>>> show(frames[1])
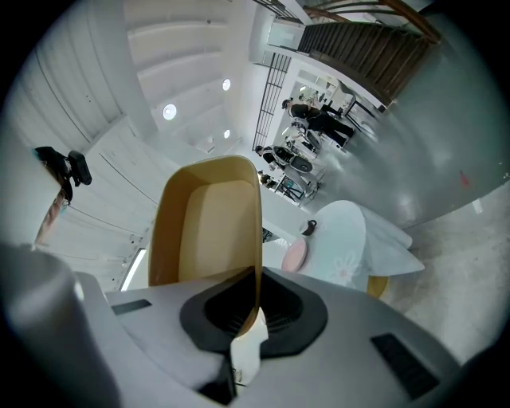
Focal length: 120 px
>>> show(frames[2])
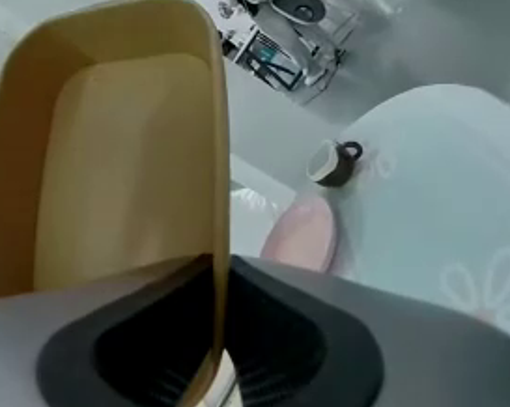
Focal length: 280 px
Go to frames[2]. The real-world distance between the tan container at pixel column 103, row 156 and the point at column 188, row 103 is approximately 0.055 metres.
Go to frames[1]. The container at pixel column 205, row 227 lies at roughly 0.147 metres from the camera.
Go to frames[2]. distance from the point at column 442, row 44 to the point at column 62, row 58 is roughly 1.671 metres
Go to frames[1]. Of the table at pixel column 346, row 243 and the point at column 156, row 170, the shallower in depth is the table at pixel column 346, row 243.
